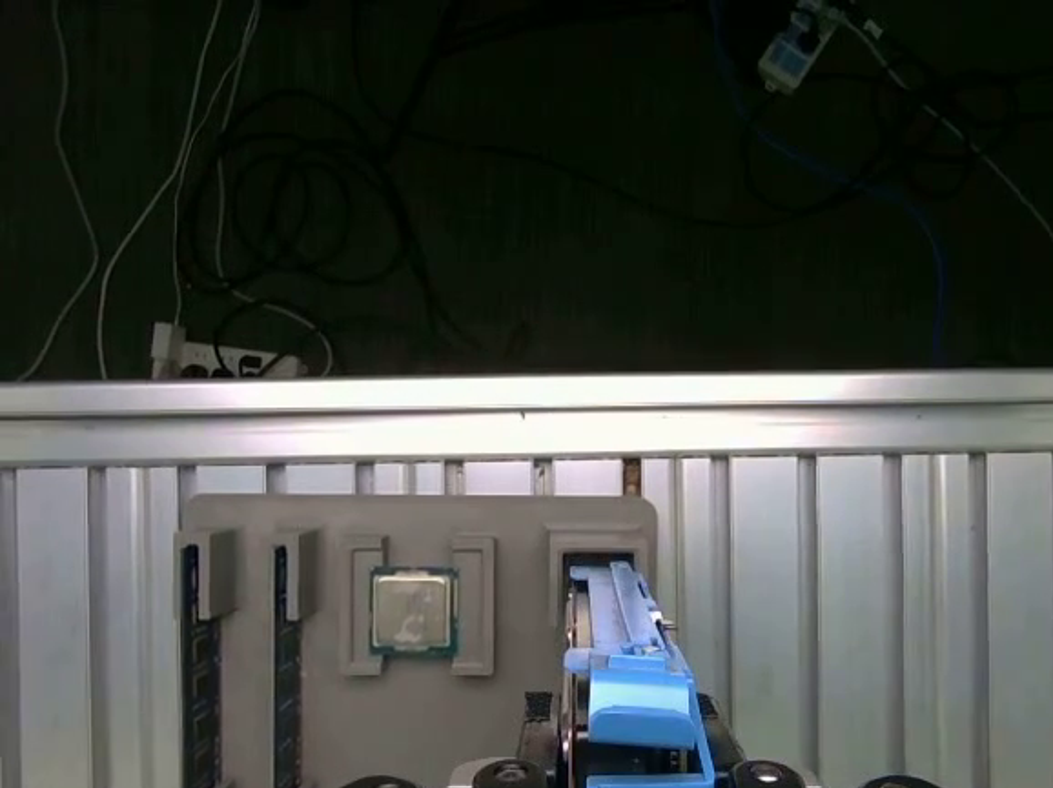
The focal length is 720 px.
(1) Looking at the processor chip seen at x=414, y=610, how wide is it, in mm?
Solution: The width of the processor chip seen at x=414, y=610 is 36 mm.
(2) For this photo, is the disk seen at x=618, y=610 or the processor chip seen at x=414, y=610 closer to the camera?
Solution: For the disk seen at x=618, y=610 versus the processor chip seen at x=414, y=610, closer to the camera is the disk.
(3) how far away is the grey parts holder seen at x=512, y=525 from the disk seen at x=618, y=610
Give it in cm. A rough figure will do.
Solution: Measured point to point, the disk seen at x=618, y=610 and the grey parts holder seen at x=512, y=525 are 13 cm apart.
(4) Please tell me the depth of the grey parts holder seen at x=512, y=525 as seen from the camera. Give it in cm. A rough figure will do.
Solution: From where the picture was taken, the grey parts holder seen at x=512, y=525 is about 32 cm away.
